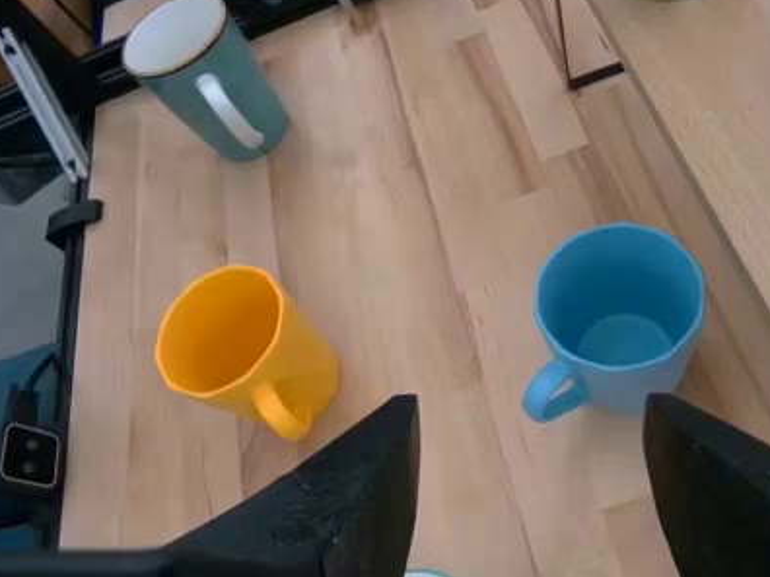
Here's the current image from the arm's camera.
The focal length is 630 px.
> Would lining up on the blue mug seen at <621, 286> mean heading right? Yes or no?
Yes.
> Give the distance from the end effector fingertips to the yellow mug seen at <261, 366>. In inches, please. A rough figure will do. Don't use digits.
Eleven inches.
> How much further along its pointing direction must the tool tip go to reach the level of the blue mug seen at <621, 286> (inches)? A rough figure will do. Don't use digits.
Eleven inches.
